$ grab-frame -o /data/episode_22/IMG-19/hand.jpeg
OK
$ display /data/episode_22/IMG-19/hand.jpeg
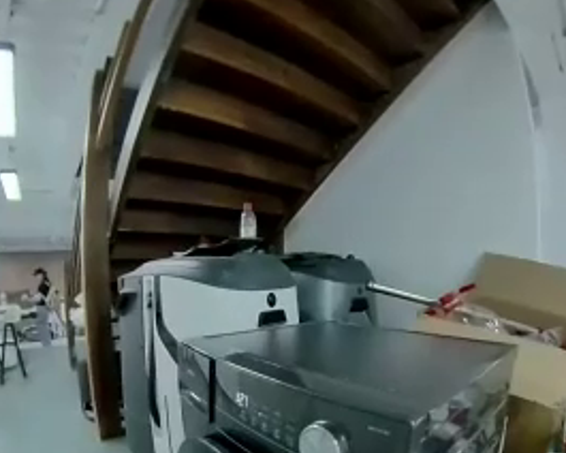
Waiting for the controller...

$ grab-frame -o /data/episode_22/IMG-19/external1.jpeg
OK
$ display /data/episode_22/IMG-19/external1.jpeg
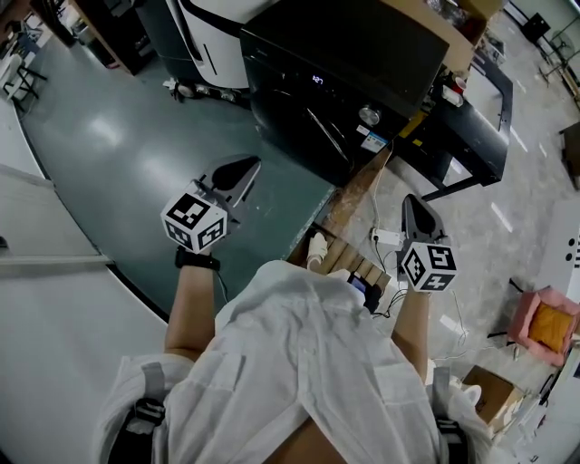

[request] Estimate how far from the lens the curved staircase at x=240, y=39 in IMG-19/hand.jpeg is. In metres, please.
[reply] 1.40
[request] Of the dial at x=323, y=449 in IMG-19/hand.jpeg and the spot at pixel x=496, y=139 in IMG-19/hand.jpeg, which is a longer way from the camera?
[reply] spot at pixel x=496, y=139 in IMG-19/hand.jpeg
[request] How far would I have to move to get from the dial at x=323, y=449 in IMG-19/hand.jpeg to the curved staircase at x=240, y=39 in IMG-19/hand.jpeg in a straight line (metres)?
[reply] 1.56
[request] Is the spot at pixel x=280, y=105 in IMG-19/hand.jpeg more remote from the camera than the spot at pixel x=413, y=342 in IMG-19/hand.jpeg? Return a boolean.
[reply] True
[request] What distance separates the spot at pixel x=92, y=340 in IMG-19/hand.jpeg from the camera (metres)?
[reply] 1.61
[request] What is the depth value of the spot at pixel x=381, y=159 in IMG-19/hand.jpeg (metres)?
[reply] 1.91
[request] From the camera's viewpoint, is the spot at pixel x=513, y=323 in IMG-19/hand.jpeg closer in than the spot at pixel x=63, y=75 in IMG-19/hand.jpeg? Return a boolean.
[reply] True
